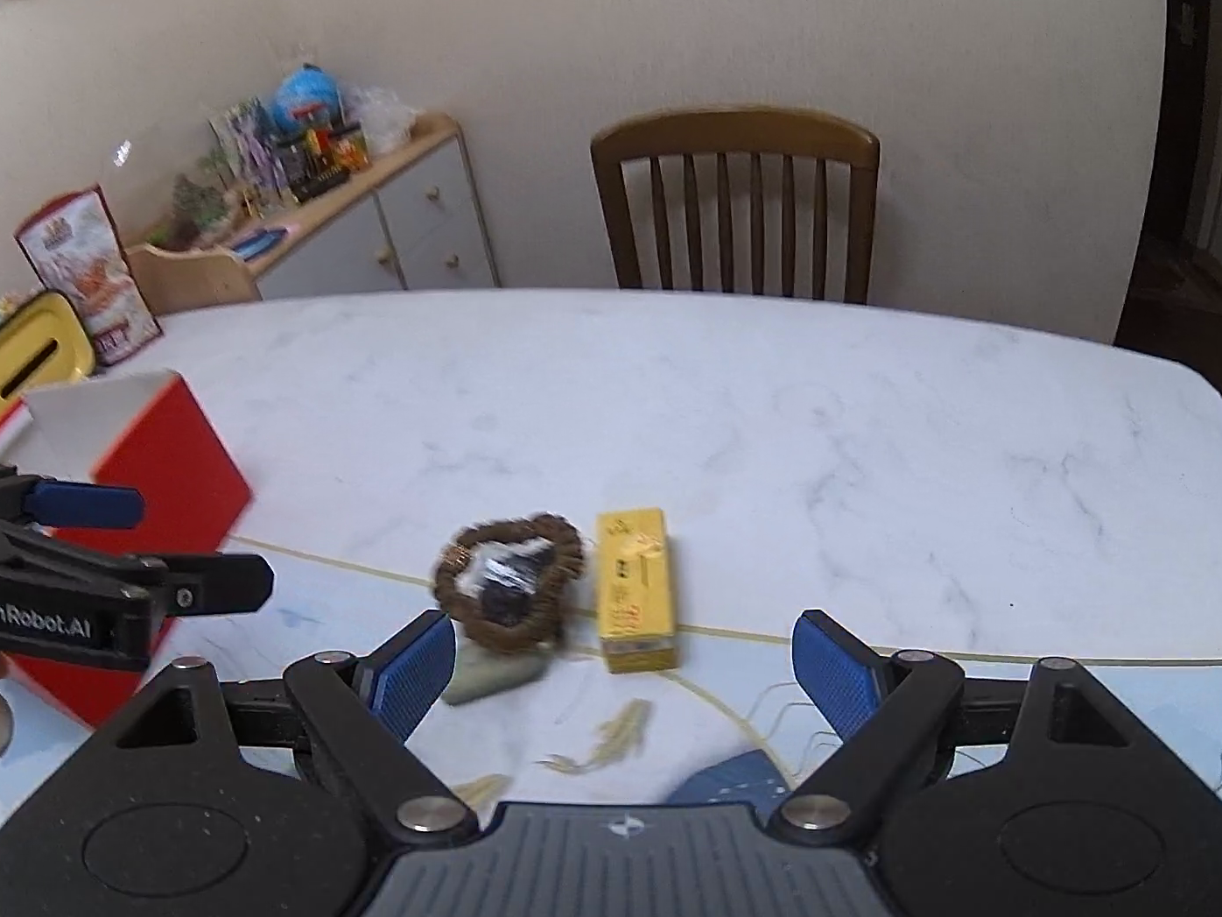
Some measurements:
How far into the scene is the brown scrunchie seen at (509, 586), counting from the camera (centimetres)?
I'd say 28.7 centimetres.
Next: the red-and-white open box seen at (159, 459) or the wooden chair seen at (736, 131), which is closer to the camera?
Should be the red-and-white open box.
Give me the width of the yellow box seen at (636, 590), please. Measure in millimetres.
Probably around 34 millimetres.
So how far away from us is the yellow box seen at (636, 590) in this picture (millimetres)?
274 millimetres, roughly.
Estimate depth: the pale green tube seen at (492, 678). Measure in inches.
10.7 inches from the camera.
